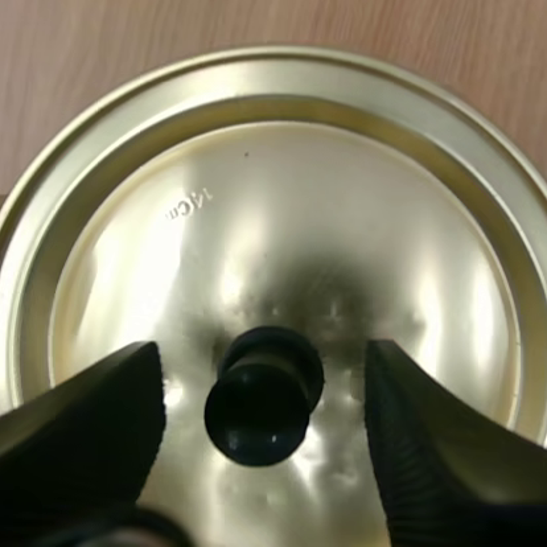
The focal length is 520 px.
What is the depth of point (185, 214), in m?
0.139
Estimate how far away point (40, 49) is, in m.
0.210
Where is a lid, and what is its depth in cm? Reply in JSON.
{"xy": [316, 193], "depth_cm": 13.9}
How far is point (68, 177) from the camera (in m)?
0.137
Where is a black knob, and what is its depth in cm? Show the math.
Position in the image: (263, 398)
Endpoints: (238, 461), (289, 331)
Size in pixels = √((289 - 238)² + (461 - 331)²) = 140 px
Actual size ≈ 3.3 cm
Distance from the camera = focal length · actual size / size in pixels = 520 · 3.3 / 140 = 12.3 cm
